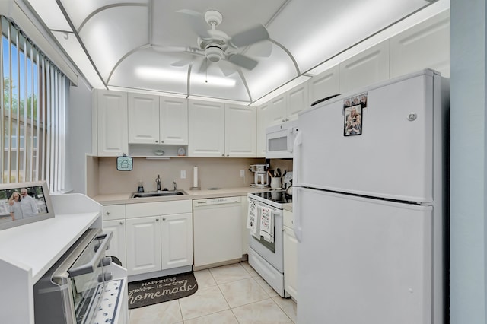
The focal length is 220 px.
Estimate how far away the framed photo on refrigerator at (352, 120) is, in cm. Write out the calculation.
Edges: (353, 105), (352, 135)
Actual span ≈ 15.7 cm
Span in the image = √((353 − 352)² + (135 − 105)²) = 30 px
Distance from the camera = focal length × actual span ÷ span in the image = 220 × 15.7 ÷ 30 = 115.1 cm
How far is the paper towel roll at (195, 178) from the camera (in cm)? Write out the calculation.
Edges: (195, 166), (195, 188)
Actual span ≈ 30.9 cm
Span in the image = 188 − 166 = 22 px
Distance from the camera = focal length × actual span ÷ span in the image = 220 × 30.9 ÷ 22 = 309.0 cm
